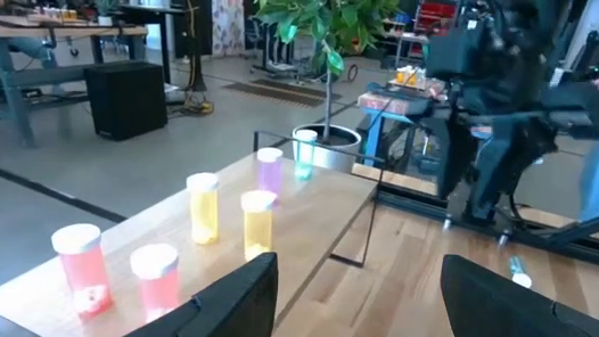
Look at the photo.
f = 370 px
The true length of the pink bottle @ column 76, row 238, not its pixel size, is 6.5 cm.
